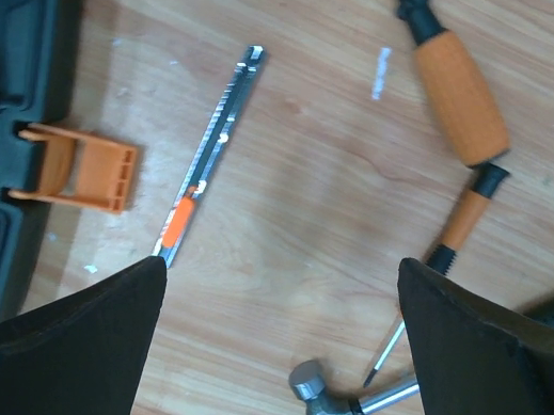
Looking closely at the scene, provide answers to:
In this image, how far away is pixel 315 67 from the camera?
20.9 cm

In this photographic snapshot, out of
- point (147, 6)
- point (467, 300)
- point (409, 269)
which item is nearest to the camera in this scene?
point (467, 300)

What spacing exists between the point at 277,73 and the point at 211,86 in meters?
0.034

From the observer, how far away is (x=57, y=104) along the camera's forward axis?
0.649 ft

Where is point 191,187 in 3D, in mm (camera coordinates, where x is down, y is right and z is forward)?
(-10, -44, 219)

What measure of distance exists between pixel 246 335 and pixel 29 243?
122mm

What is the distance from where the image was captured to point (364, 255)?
226mm

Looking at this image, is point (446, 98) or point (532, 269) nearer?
point (446, 98)

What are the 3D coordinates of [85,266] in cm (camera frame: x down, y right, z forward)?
(3.2, -10.5, 23.2)

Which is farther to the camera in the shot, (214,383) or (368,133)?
(214,383)

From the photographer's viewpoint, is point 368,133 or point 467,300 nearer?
point 467,300

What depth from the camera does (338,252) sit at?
226 millimetres

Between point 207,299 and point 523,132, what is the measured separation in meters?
0.193

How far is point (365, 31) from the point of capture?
0.205m

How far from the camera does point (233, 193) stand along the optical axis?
22.2cm

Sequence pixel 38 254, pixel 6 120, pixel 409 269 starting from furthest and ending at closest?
pixel 38 254 → pixel 6 120 → pixel 409 269

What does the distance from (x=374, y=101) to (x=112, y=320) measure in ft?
0.528

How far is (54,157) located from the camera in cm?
20.3

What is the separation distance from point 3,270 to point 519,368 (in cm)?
21.6

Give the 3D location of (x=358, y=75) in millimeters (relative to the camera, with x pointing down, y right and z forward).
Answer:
(-67, 41, 209)

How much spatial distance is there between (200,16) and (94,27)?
0.172ft

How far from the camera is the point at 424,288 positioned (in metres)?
0.119

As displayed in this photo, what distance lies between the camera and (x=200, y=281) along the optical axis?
232mm
